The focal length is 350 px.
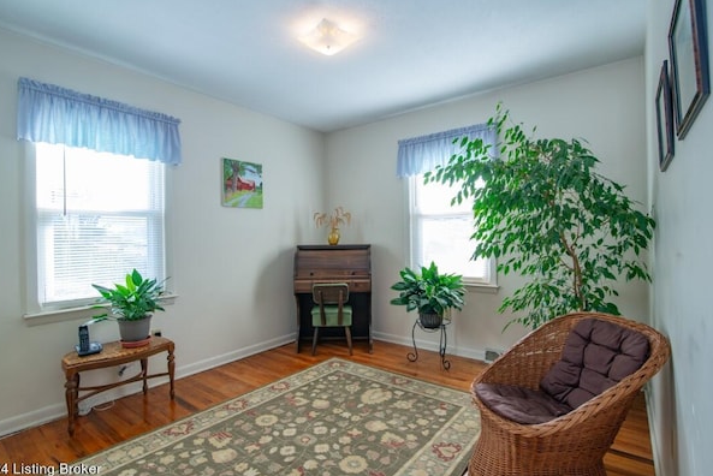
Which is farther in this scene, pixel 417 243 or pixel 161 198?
pixel 417 243

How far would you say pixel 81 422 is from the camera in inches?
96.0

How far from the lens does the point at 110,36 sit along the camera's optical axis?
2.42 meters

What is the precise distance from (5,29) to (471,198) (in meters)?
3.95

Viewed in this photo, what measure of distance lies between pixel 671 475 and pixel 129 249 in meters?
3.61

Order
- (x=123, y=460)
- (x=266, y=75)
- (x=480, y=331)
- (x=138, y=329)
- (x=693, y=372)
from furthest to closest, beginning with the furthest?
(x=480, y=331)
(x=266, y=75)
(x=138, y=329)
(x=123, y=460)
(x=693, y=372)

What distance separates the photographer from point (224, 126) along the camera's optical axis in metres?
3.59

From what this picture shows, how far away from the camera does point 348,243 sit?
15.1 ft

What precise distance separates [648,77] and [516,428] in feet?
8.43

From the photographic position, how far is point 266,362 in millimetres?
3579

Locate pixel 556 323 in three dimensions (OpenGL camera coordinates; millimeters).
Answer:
(1139, -491, -2054)

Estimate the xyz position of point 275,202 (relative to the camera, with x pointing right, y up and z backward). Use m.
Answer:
(-0.96, 0.42, -4.14)

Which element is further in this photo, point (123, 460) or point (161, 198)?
point (161, 198)

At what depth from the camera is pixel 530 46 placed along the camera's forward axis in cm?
272

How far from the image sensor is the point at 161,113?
3076mm

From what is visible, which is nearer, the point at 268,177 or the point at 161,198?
the point at 161,198

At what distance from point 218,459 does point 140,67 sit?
3.01 metres

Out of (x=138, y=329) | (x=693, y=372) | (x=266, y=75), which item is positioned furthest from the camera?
(x=266, y=75)

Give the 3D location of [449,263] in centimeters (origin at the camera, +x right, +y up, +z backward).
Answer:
(100, -28, -386)

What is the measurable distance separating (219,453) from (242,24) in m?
2.69

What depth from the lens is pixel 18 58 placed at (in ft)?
7.69

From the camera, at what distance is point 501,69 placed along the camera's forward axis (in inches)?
121

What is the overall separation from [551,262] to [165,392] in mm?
3115
